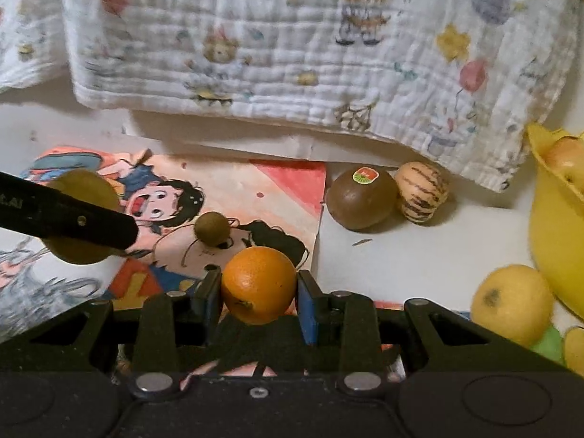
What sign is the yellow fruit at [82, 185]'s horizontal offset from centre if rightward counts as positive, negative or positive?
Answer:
Negative.
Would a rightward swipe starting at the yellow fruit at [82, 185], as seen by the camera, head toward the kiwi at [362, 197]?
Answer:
Yes.
